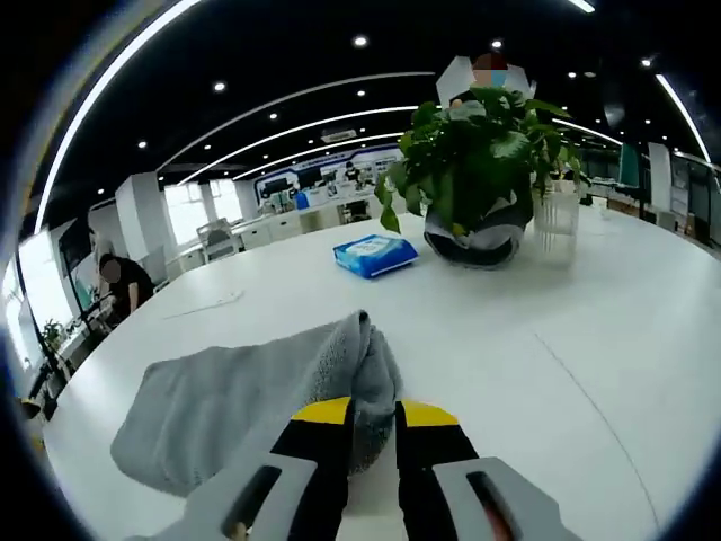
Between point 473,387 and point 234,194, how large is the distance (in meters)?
7.657

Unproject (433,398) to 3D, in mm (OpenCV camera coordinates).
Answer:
(49, 86, 169)

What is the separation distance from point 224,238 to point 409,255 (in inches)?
107.66

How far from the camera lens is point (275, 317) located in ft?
1.146

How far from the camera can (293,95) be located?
8.590 ft

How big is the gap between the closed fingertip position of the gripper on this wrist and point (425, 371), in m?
0.082

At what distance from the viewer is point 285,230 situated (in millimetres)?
2508

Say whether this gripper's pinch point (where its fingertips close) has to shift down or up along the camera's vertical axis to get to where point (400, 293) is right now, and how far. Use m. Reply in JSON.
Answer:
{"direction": "up", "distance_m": 0.049}

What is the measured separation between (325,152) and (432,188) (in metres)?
6.470

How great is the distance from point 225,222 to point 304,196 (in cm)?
110.3

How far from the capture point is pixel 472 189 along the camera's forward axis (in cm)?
27.7

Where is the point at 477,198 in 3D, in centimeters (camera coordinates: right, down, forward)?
(14.4, -12.4, 28.6)

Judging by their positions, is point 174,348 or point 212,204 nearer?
point 174,348

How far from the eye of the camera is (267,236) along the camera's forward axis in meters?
2.507

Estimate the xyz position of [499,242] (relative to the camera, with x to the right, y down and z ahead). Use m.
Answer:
(0.201, -0.073, 0.331)

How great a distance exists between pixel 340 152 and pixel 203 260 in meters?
4.690

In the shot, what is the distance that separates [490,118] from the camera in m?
0.238

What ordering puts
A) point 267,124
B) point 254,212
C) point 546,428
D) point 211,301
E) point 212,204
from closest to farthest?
point 546,428
point 211,301
point 267,124
point 212,204
point 254,212

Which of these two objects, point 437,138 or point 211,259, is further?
point 211,259

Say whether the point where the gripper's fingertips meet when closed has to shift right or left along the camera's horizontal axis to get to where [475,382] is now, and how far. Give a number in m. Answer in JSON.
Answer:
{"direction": "right", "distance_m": 0.075}

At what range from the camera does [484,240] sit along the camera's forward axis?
0.335 meters

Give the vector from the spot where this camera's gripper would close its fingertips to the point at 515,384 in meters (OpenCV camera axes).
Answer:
(0.105, 0.022, 0.028)

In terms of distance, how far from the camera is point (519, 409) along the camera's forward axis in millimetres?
135

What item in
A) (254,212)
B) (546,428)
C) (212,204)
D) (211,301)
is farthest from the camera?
(254,212)

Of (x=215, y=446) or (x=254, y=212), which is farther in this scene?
(x=254, y=212)

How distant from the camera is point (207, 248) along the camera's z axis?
92.48 inches

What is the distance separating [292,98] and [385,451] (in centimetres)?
451.0
